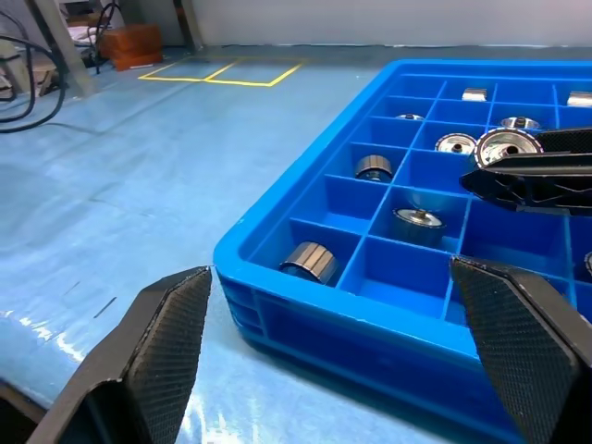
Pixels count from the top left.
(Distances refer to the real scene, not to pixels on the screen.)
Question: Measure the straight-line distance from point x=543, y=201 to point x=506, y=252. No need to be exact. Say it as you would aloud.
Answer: Eighty-one millimetres

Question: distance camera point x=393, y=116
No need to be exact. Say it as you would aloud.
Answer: Four hundred two millimetres

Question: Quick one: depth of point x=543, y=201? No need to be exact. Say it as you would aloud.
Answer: One hundred seventy-one millimetres

